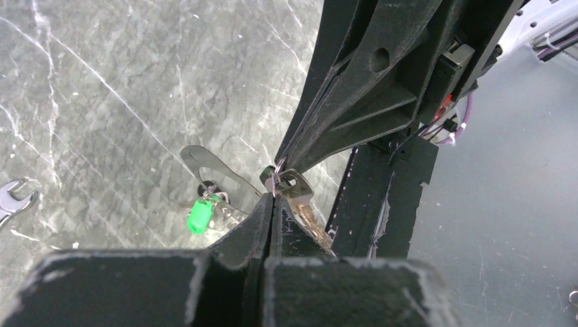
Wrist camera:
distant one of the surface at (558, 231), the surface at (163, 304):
The surface at (558, 231)
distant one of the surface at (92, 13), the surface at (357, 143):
The surface at (92, 13)
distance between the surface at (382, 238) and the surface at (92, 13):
0.483 metres
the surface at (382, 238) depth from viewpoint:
0.393 metres
